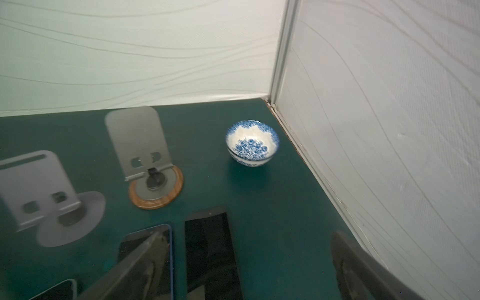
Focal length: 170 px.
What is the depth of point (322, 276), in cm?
25.2
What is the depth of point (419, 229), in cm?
26.6
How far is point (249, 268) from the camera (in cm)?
24.8
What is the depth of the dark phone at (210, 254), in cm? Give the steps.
Real span ~ 7.2 cm
Edge pixels: (186, 256), (234, 254)
Apparent span = sqrt((234 - 186)**2 + (256 - 254)**2) = 48 px
Distance from the camera = focal length * real span / apparent span = 170 * 7.2 / 48 = 25.5 cm
